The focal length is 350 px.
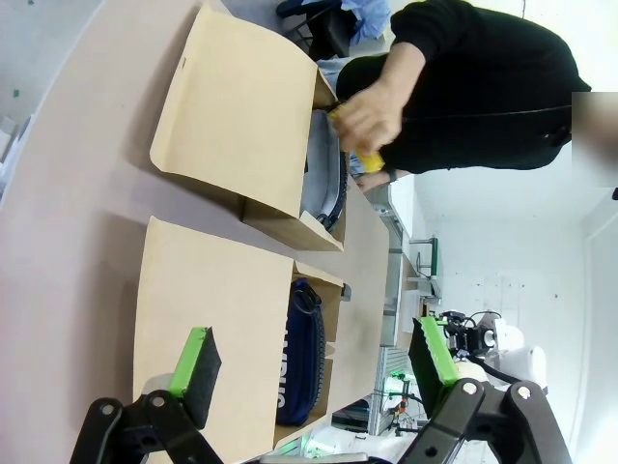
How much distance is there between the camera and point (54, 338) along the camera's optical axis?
0.733 feet

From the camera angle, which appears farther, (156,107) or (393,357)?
(393,357)

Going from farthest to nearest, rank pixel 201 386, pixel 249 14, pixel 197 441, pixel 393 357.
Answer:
pixel 393 357 > pixel 249 14 > pixel 201 386 > pixel 197 441

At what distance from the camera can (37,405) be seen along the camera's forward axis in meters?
0.197

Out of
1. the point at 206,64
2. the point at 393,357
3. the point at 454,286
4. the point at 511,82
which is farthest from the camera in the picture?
the point at 454,286

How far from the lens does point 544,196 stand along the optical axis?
10.099 ft

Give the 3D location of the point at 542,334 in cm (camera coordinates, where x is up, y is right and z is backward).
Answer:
(-106.5, 254.4, -312.3)

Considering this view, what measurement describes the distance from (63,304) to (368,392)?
1.019 metres

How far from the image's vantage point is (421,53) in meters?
0.515

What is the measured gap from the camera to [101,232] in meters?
0.273

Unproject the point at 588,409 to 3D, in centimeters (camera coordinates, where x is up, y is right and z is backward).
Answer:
(-182.9, 297.3, -251.5)

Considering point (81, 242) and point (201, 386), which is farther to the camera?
point (81, 242)

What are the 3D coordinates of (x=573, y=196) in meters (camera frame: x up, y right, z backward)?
(0.427, 2.793, -2.943)

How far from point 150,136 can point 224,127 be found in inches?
3.26

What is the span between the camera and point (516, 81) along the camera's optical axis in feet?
1.923

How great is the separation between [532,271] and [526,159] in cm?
335.7

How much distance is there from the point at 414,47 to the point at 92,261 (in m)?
0.556

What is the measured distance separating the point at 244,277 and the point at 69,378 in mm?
201

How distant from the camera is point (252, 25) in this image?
0.397 meters

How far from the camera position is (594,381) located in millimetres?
2563

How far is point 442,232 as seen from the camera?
12.468 feet

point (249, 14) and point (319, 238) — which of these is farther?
point (249, 14)

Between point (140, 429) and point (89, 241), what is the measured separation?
0.233 meters
